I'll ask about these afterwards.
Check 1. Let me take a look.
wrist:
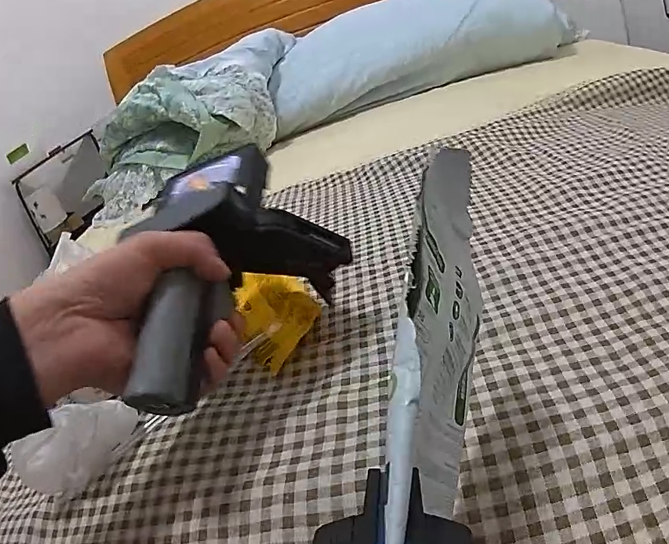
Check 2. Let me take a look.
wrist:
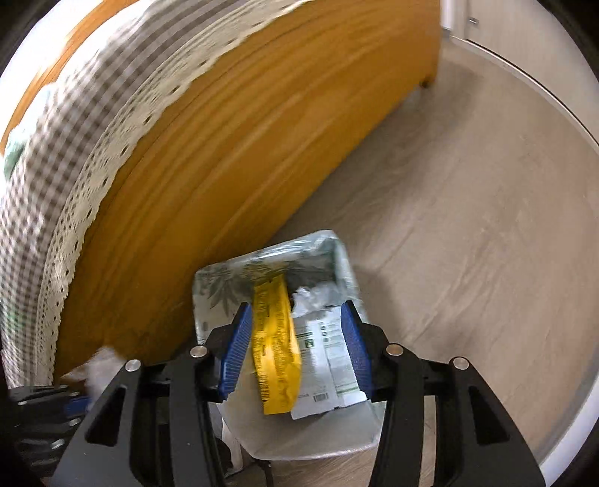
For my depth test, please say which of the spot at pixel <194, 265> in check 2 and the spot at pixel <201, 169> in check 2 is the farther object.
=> The spot at pixel <194, 265> in check 2.
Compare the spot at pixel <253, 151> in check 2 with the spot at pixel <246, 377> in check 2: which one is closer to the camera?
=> The spot at pixel <253, 151> in check 2.
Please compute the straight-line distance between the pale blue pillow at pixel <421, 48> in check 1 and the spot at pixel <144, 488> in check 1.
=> Around 1183 mm.
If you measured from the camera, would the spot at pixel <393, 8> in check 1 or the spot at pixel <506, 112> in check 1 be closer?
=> The spot at pixel <506, 112> in check 1.
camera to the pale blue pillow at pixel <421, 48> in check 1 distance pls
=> Around 1148 mm.
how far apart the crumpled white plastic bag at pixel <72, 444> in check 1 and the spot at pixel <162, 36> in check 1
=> Around 1922 mm.
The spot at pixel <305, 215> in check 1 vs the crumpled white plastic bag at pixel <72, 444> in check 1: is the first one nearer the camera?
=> No.
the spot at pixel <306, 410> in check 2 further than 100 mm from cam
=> Yes.
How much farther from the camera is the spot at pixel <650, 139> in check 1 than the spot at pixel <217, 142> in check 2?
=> 275 mm.
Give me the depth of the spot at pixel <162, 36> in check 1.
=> Around 1763 mm.
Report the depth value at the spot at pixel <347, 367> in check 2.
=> Around 313 mm.
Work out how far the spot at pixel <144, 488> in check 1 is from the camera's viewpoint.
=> Around 272 mm.
